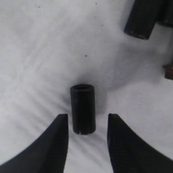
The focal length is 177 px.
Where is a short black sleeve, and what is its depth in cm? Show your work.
Pixel: (83, 108)
Edge pixels: (82, 84), (84, 134)
Size in pixels = sqrt((84 - 82)^2 + (134 - 84)^2) = 50 px
Real size ≈ 3.7 cm
Distance = focal length * real size / size in pixels = 177 * 3.7 / 50 = 13.1 cm
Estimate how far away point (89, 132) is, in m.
0.131
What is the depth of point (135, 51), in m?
0.132
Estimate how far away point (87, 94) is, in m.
0.124
